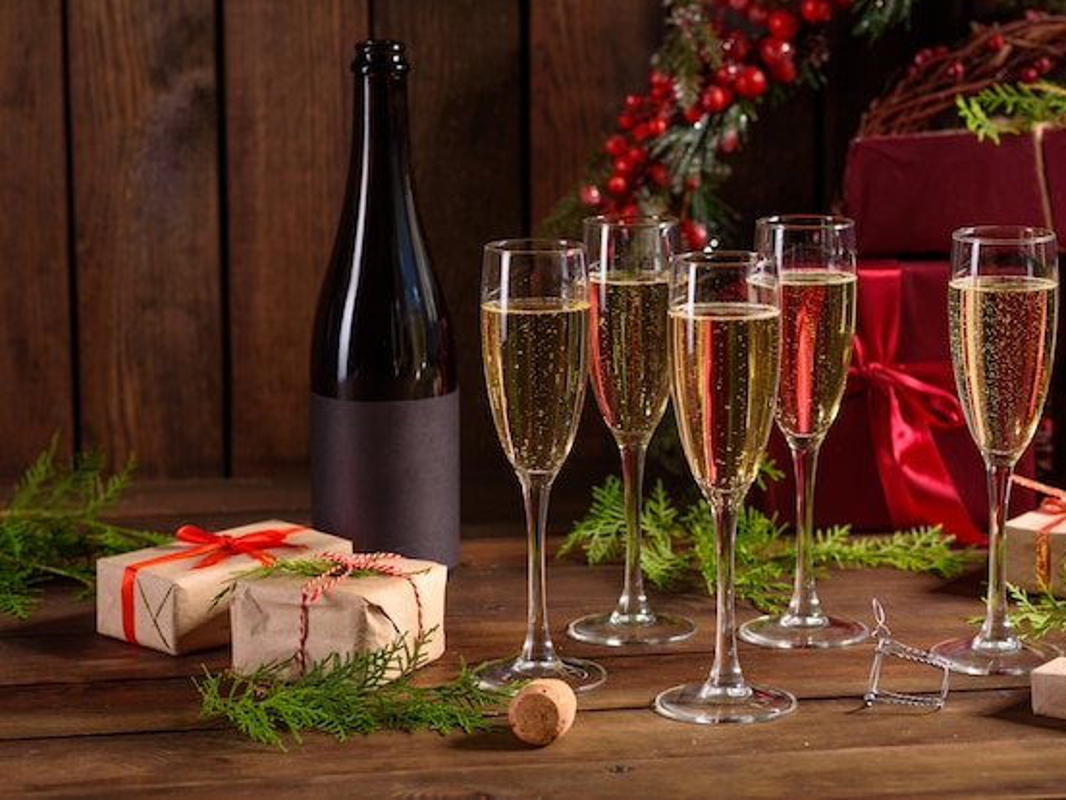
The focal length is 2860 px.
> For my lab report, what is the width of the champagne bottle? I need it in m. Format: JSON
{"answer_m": 0.08}
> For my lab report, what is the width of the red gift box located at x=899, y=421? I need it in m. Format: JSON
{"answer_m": 0.16}
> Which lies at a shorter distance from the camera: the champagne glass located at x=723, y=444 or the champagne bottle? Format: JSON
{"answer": "champagne glass"}
